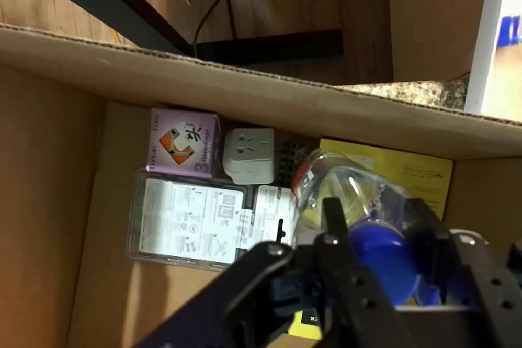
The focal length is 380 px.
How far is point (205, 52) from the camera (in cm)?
115.9
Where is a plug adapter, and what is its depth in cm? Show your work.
Location: (249, 156)
Endpoints: (248, 128), (248, 184)
Size in pixels = 184 − 128 = 56 px
Physical size ≈ 5.8 cm
Depth = focal length × physical size / size in pixels = 380 × 5.8 / 56 = 39.4 cm
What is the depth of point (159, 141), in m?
0.36
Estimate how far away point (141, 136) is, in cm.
41.9
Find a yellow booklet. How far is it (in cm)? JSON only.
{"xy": [420, 180], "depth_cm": 39.4}
